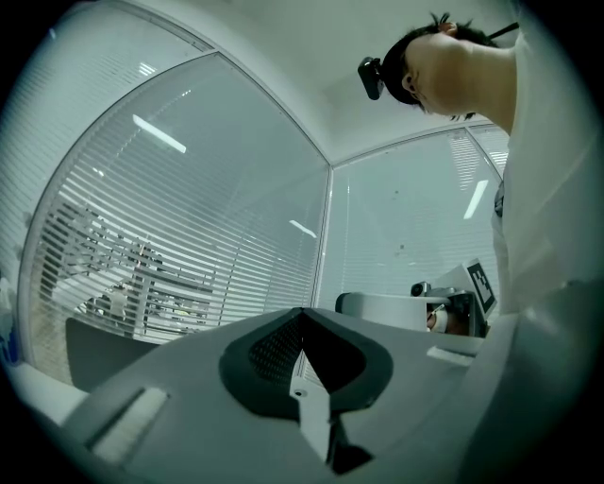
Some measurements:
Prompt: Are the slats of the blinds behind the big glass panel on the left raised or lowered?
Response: Lowered

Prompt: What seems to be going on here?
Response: Someone with a camera on their head seems to be recording with a gripper in a glass-walled room.

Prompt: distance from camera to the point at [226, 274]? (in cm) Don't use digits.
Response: forty-eight centimetres

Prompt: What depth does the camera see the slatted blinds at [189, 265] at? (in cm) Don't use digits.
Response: thirty-eight centimetres

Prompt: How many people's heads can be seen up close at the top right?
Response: Just one

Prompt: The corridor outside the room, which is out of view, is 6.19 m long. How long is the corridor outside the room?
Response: The corridor is 6.19 m long.

